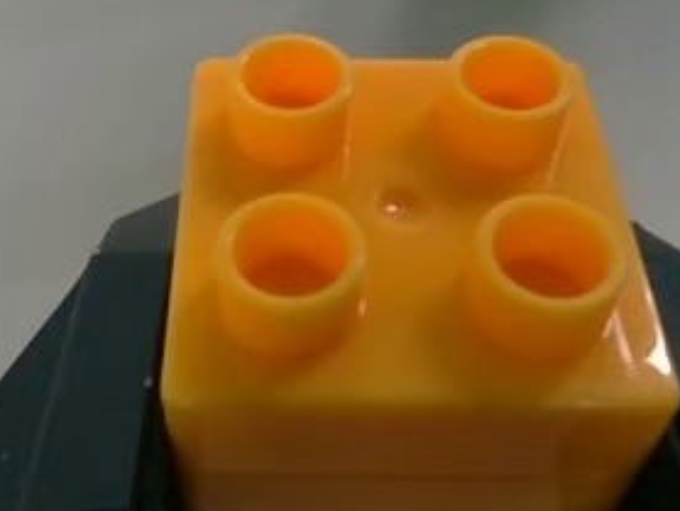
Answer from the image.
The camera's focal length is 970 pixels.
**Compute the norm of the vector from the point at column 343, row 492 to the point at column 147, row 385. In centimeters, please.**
approx. 1.6cm

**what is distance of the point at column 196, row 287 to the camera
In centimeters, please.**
approx. 6.7cm

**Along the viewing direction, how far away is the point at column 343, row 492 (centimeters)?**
approx. 7.0cm

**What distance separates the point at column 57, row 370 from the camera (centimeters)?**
approx. 6.6cm

